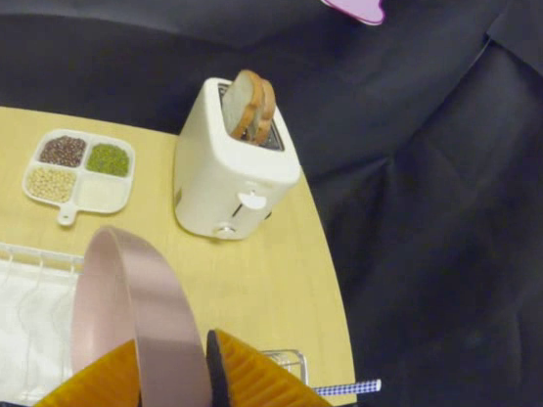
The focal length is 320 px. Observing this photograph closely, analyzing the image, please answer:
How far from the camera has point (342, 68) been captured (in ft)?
2.156

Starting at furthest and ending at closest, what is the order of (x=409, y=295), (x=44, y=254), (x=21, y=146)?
(x=409, y=295), (x=21, y=146), (x=44, y=254)

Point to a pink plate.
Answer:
[149,311]

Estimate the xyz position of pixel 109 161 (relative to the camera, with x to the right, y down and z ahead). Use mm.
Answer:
(-260, -81, 462)

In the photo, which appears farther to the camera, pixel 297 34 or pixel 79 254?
pixel 297 34

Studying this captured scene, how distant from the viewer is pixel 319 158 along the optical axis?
89.4cm

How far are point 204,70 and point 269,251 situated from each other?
1.375ft

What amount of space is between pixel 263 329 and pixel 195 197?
0.773 feet

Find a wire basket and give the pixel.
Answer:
(292, 361)

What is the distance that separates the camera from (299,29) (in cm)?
55.4

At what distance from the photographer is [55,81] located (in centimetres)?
47.7

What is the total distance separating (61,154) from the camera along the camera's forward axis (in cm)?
42.2

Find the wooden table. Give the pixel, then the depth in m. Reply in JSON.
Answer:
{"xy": [277, 282], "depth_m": 0.487}

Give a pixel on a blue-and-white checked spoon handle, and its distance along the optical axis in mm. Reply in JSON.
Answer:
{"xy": [350, 387], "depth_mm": 256}

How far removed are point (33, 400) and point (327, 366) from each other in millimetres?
413

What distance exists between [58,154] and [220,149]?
28.4 cm

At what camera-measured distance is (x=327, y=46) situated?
23.64 inches

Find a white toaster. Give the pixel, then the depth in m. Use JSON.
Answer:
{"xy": [233, 176], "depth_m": 0.383}

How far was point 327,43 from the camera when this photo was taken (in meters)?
0.593

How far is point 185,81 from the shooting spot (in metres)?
0.582

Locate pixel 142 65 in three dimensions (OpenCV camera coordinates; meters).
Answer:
(-0.233, -0.317, 0.524)

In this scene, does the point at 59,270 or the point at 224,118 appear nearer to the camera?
the point at 59,270
